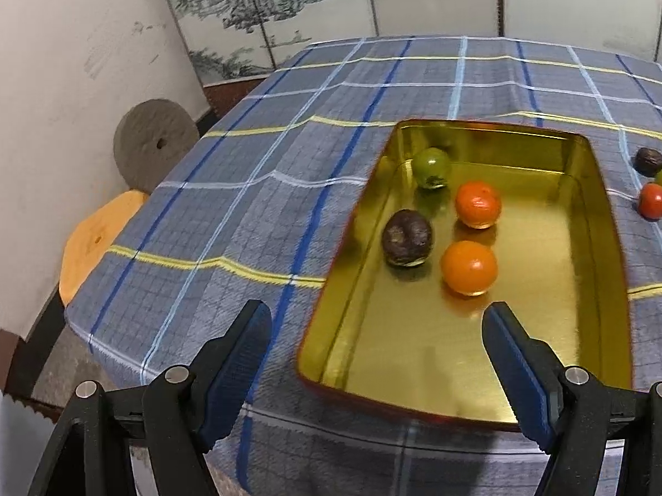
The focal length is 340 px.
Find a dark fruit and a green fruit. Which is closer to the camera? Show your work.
Dark fruit: at (406, 240), depth: about 23.9 cm
Green fruit: at (431, 167), depth: about 28.2 cm
Comparison: 23.9 < 28.2
Closer: dark fruit
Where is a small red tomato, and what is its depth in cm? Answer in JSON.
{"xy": [653, 205], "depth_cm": 22.4}
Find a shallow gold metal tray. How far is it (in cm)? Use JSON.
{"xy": [390, 338], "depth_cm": 21.4}
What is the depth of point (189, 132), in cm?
147.8
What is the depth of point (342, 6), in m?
1.102
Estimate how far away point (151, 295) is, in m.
0.267
